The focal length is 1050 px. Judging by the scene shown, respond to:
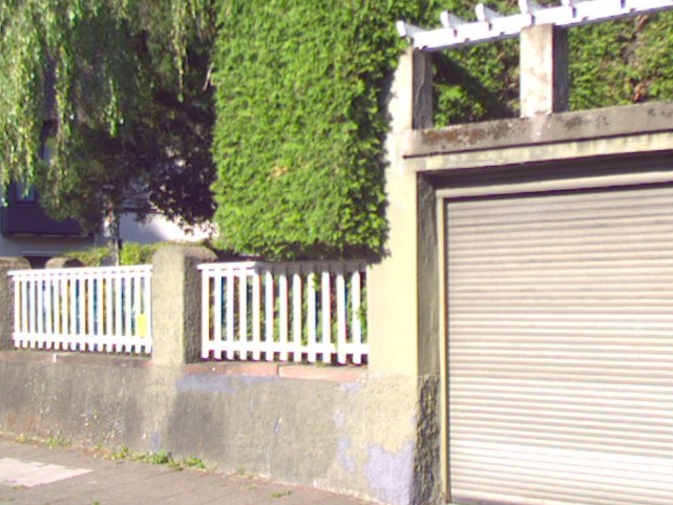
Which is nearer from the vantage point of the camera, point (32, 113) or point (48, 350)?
point (32, 113)

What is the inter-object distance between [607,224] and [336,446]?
8.20 feet

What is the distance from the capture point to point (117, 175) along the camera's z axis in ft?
59.0

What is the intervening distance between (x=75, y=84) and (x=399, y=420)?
391 cm

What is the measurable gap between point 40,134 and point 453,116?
332cm

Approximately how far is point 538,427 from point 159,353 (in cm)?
340

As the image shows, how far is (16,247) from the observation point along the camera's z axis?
29.7 m

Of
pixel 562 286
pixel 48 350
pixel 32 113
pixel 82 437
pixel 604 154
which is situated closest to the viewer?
pixel 604 154

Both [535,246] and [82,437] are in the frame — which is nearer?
[535,246]

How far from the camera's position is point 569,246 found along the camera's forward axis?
736 cm

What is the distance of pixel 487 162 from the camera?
729 cm

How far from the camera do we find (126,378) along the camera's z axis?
935cm

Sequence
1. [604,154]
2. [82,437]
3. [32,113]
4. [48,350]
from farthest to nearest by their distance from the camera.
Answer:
[48,350] → [82,437] → [32,113] → [604,154]

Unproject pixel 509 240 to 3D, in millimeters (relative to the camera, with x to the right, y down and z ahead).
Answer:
(1207, -80, 7559)

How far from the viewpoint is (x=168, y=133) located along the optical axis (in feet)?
55.8

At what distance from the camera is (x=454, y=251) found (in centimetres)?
784

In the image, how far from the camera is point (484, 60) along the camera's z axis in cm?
837

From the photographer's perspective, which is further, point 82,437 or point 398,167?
point 82,437

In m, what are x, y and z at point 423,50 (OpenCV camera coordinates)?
(0.61, -1.42, 7.74)

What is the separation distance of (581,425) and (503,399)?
57cm

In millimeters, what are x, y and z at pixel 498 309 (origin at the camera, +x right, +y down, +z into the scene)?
(1143, 396, 7623)

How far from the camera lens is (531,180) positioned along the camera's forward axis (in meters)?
7.36

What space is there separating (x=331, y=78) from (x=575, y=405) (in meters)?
2.79
